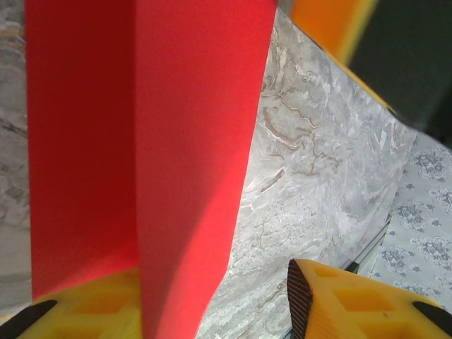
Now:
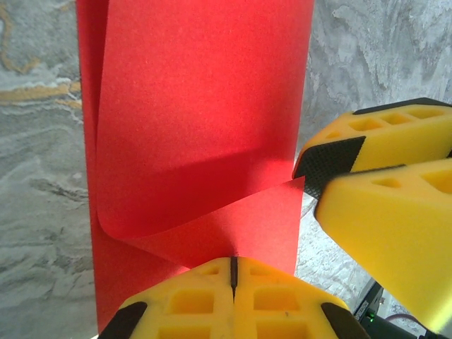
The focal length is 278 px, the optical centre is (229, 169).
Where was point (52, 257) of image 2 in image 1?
[4, 187]
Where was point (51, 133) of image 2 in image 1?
[1, 72]
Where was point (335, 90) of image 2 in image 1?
[304, 69]
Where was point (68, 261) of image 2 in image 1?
[20, 193]
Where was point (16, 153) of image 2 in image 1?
out of view
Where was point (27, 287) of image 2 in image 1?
out of view
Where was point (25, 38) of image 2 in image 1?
out of view
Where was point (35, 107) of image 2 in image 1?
out of view
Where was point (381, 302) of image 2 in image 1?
hidden
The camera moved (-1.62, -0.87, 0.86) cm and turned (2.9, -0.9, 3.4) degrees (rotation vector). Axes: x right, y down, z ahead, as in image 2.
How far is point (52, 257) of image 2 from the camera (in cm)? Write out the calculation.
Match in image 1: (4, 187)
Lens distortion: small
Without the rotation = (4, 187) rotated by (-2.9, 0.9, -3.4) degrees = (12, 214)
Parallax in y = 214 - 257 = -43 px
Pixels from centre = 214 - 169 = 45 px
Depth = (focal length · move down - pixels from centre · move ahead) / parallax = (278 · (-0.87) - 45 · 0.86) / (-43) = (-241.86 - 38.7) / (-43) = -280.56 / (-43) = 6.5 cm
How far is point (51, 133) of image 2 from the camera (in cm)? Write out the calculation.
Match in image 1: (1, 72)
Lens distortion: small
Without the rotation = (1, 72) rotated by (-2.9, 0.9, -3.4) degrees = (7, 102)
Parallax in x = 7 - 51 = -44 px
Pixels from centre = 7 - 229 = -222 px
Depth = (focal length · move right - pixels from centre · move ahead) / parallax = (278 · (-1.62) - (-222) · 0.86) / (-44) = (-450.36 - (-190.92)) / (-44) = -259.44 / (-44) = 5.9 cm
